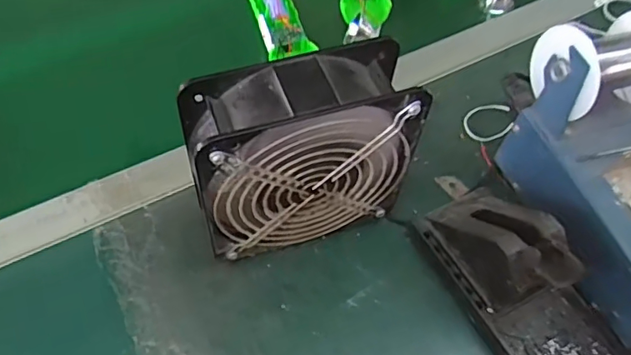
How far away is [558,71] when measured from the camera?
388mm

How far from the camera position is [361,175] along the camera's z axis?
366 mm

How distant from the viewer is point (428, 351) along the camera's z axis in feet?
1.252

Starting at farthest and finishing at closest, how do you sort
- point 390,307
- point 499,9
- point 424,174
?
point 499,9 > point 424,174 > point 390,307

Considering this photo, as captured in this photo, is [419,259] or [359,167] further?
[419,259]

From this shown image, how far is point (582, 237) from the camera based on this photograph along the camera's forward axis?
39.5cm

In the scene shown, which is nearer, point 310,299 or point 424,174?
point 310,299

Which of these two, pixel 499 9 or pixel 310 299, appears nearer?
pixel 310 299

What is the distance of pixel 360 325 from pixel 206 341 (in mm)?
113

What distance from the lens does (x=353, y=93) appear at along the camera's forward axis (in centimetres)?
31.5

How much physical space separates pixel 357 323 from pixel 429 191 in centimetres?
13.9

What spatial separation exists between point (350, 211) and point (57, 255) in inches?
9.14

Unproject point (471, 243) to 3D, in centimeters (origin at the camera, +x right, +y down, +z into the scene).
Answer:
(10.8, 4.7, 37.6)

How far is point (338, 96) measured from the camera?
31.0cm

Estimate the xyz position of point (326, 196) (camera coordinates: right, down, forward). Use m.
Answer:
(0.007, 0.013, 0.371)

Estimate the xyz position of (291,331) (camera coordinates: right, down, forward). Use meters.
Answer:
(-0.018, 0.113, 0.381)

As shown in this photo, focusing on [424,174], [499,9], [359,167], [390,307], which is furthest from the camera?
[499,9]

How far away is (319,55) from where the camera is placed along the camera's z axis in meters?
0.327

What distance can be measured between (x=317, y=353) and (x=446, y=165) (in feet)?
0.681

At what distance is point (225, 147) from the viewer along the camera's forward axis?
29.4cm

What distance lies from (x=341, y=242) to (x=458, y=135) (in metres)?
0.162

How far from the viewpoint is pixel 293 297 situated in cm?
39.4

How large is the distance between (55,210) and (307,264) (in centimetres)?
21.4
